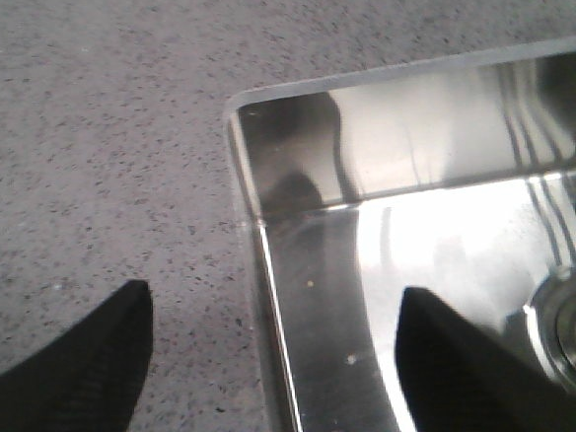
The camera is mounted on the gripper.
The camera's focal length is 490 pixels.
Prompt: In the direction the gripper is pointing, how far off is the round drain at <550, 309>? Use centimetres.
Response: 25.9 cm

Prompt: wrist camera: gripper needs up or down to point at the round drain at <550, 309>?
Response: down

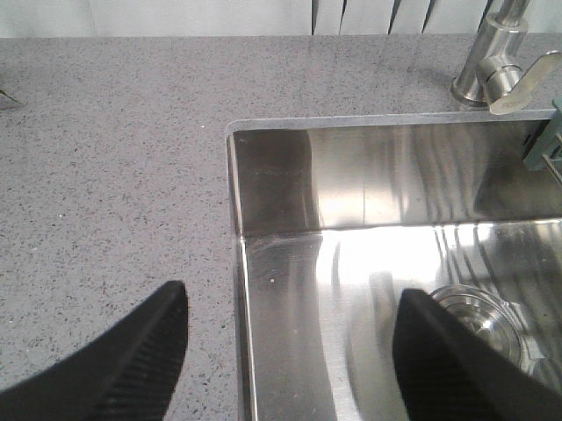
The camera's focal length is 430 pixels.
Prompt: In the direction the gripper is pointing, how far off is the steel faucet? Use centimetres.
Response: 34.2 cm

Prompt: wrist camera: gripper needs up or down to point at the steel faucet?
Response: up

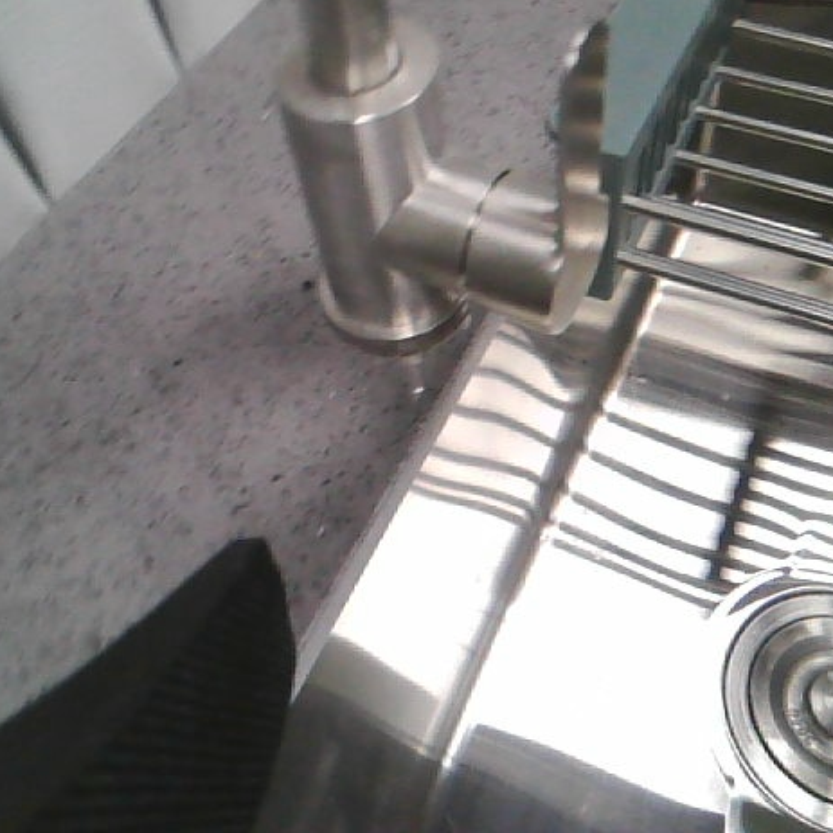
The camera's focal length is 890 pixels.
Prompt: In the direction the gripper is pointing, how far off is the round drain at <824, 738>? Use centimetres.
Response: 23.6 cm

Prompt: wrist camera: gripper needs up or down to point at the round drain at <824, 738>?
Response: down

